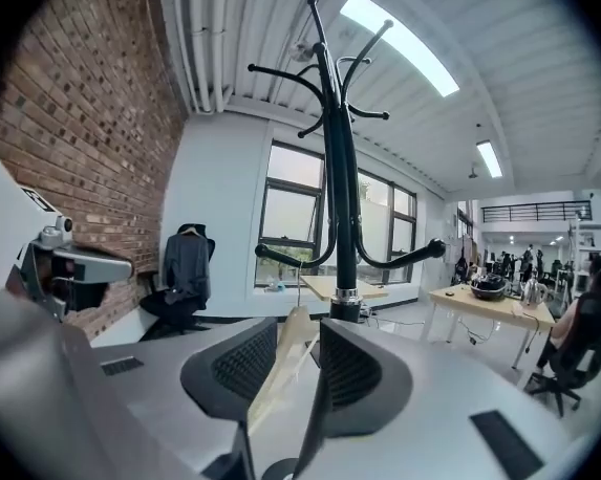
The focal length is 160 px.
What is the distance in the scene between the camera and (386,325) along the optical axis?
2.122 metres

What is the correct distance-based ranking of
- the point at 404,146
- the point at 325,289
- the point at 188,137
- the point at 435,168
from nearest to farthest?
the point at 325,289
the point at 188,137
the point at 404,146
the point at 435,168

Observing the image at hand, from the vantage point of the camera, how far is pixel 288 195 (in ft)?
7.539

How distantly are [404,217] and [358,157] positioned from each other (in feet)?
6.096

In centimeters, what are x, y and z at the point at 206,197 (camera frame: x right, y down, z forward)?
(-107.7, -48.1, 161.7)

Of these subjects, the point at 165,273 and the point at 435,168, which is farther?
the point at 435,168

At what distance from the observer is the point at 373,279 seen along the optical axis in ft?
9.969

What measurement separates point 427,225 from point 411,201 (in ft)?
2.334

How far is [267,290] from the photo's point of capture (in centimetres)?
208.6

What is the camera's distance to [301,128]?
1994mm

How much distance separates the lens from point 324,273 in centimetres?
257.9

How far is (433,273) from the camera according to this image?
296.6 cm

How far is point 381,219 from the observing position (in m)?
3.027

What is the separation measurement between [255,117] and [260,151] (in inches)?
20.50

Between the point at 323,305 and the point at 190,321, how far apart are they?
1.729m

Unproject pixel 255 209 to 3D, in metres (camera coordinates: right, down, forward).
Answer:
(-0.542, -0.371, 1.840)

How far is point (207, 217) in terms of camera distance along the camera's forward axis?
1635 mm

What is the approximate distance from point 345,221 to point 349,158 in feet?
0.365

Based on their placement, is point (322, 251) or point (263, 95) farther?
point (322, 251)

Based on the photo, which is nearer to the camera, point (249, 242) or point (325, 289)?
point (325, 289)

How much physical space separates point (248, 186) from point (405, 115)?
2.327 metres

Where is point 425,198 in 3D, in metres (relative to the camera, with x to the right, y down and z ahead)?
(3.024, -0.991, 3.191)

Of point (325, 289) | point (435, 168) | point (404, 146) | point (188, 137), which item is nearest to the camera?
point (325, 289)
